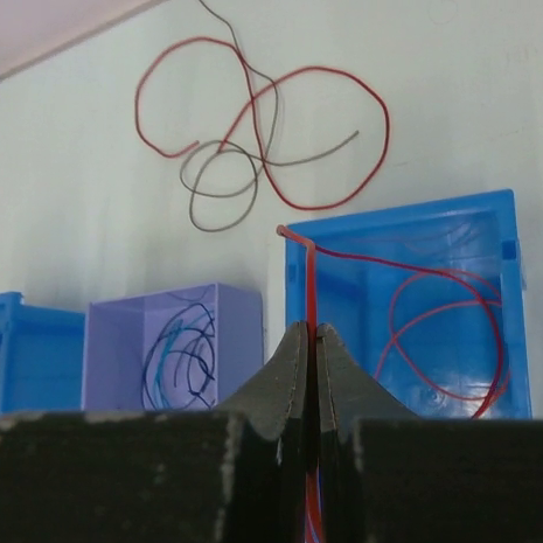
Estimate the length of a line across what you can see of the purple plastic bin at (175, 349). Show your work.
Actual span ≈ 18.1 cm
Edge pixels: (85, 348), (262, 346)
Span in the image = √((262 - 85)² + (348 - 346)²) = 177 px
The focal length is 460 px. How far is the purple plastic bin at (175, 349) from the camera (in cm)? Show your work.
Distance = focal length × actual span / span in the image = 460 × 18.1 / 177 = 47.0 cm
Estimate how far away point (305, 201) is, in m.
0.454
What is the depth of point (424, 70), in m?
0.419
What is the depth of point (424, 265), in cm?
38.3
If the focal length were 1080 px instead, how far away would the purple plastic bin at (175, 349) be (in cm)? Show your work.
Distance = focal length × actual span / span in the image = 1080 × 18.1 / 177 = 110.4 cm
